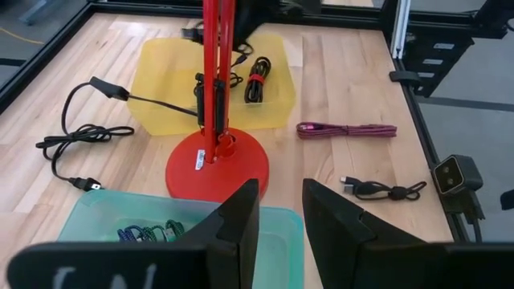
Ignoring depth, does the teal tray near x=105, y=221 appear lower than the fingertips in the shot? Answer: Yes.
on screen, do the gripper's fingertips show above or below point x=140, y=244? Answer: Above.
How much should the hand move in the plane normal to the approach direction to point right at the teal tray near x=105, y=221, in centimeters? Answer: Left: 20.9 centimeters / down: 14.8 centimeters.
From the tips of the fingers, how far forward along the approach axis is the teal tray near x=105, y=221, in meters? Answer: 0.182 meters.
